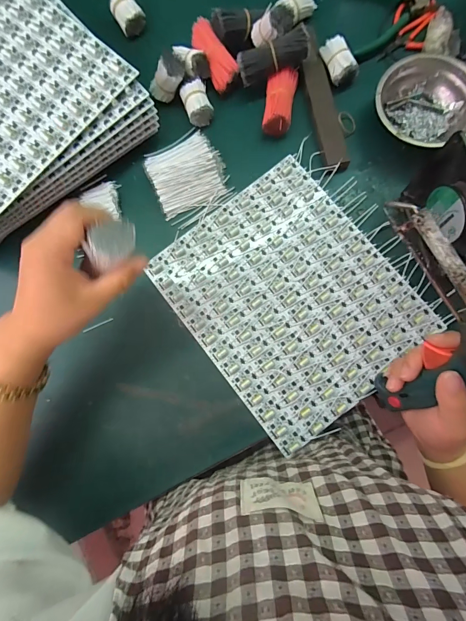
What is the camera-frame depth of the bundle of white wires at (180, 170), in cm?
41.0
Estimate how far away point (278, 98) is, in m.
0.399
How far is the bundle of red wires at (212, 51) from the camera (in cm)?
42.7
